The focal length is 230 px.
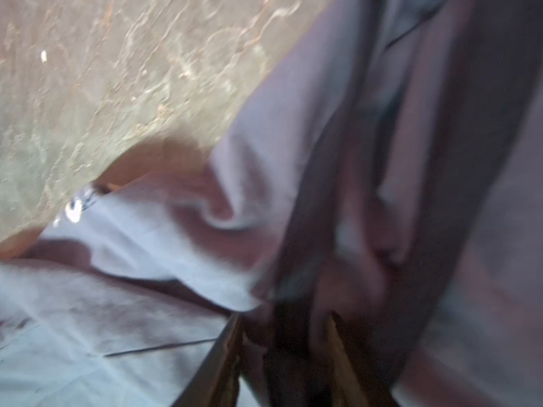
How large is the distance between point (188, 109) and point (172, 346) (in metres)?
0.117

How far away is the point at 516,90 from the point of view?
6.8 cm

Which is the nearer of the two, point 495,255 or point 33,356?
point 495,255

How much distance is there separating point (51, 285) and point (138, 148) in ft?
0.306

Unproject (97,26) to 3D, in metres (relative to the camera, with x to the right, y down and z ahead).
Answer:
(-0.116, -0.111, 0.155)

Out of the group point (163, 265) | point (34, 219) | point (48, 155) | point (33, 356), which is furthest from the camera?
point (34, 219)

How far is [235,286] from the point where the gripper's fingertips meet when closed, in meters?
0.024

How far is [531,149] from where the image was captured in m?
0.070

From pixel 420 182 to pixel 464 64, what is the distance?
0.038m

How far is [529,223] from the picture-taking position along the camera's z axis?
0.238 feet

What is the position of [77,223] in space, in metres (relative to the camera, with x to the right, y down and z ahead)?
(-0.125, 0.012, 0.153)

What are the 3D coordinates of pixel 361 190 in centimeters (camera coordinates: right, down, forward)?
(3.6, -0.5, 8.9)

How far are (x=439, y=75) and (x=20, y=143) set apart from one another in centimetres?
34.2

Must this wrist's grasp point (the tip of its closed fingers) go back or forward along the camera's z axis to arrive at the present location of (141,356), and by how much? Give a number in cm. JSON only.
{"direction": "forward", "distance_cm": 2.5}

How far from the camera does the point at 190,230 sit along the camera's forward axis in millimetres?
100

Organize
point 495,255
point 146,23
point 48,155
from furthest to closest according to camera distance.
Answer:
point 48,155, point 146,23, point 495,255

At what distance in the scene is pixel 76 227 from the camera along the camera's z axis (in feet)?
0.511

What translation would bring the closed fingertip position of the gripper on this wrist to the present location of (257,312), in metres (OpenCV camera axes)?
(-0.009, -0.005, 0.003)

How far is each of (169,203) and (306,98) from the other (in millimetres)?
72

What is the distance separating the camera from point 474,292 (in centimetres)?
8.1

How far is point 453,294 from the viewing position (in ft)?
0.275

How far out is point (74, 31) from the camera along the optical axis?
0.167m

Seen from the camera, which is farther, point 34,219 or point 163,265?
point 34,219

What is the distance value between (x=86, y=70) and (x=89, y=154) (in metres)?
0.056

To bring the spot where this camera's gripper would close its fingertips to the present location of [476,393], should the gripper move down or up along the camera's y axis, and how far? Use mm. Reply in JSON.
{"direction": "down", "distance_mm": 20}

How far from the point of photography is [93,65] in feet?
0.537
